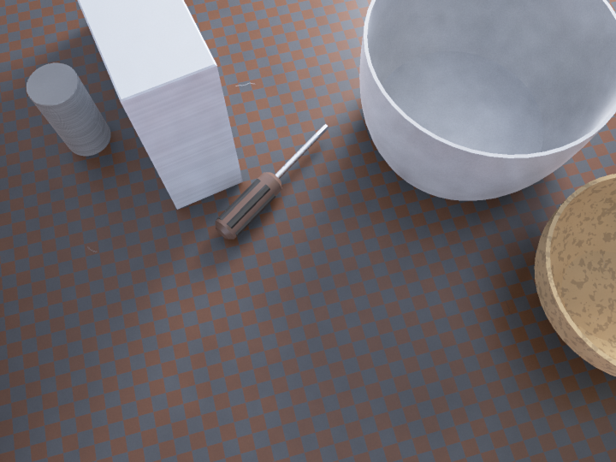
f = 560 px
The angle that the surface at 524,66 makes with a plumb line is 22°.
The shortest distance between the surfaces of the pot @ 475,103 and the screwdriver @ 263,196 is 26 mm.
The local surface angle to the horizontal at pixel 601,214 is 54°.
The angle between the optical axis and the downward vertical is 21°.
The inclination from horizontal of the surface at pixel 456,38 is 68°.
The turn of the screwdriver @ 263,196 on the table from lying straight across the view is 49°.
